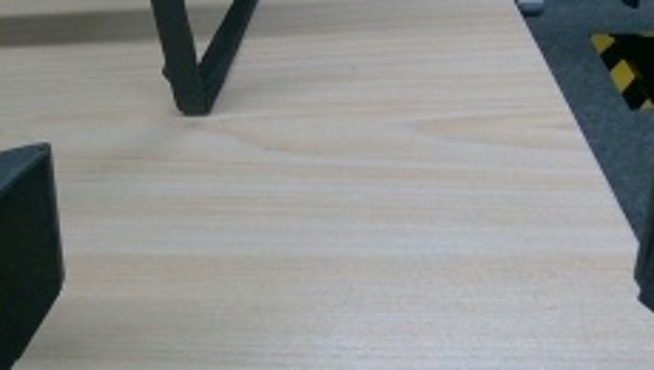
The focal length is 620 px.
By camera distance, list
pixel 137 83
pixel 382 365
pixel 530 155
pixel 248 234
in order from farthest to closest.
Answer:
pixel 137 83 > pixel 530 155 > pixel 248 234 > pixel 382 365

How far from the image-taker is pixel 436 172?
208mm

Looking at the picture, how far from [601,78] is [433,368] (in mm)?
1397

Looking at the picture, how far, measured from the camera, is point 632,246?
17.8 cm

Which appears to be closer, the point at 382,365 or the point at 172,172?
the point at 382,365

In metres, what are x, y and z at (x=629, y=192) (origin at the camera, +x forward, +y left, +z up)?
(1.101, -0.521, -0.010)

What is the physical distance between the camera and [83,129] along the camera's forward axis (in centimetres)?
24.2

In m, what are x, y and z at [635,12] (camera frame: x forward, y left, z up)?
(1.634, -0.809, 0.454)

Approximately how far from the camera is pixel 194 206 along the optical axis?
0.663 ft

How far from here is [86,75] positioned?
27.8 cm

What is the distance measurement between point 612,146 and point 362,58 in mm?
1064

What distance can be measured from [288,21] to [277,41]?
2.2cm

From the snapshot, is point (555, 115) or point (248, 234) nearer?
point (248, 234)

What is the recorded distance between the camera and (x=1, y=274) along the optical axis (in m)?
0.074

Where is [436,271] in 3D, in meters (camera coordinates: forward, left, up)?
(0.175, -0.030, -0.023)

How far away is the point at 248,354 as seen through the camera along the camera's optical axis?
0.157 m

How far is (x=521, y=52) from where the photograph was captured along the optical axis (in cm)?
26.8

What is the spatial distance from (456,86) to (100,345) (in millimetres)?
163

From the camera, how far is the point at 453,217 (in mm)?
191

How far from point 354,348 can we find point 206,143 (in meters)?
0.105

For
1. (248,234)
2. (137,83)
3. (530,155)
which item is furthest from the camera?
(137,83)

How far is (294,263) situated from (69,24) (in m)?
0.228

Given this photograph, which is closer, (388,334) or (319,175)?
(388,334)
